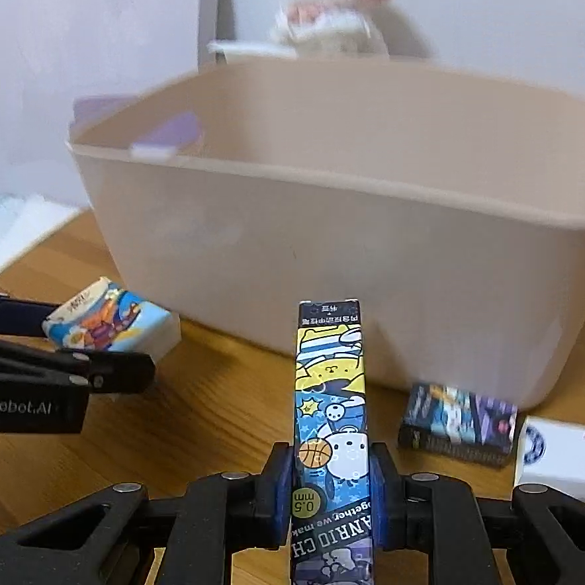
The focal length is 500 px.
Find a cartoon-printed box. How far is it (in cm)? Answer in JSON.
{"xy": [332, 554], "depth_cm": 11.5}
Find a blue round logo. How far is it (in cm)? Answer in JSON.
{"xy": [534, 452], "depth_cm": 20.1}
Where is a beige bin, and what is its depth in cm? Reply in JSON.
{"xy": [464, 204], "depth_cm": 15.1}
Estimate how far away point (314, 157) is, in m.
0.386
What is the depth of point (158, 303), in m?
0.284
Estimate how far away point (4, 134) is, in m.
0.974
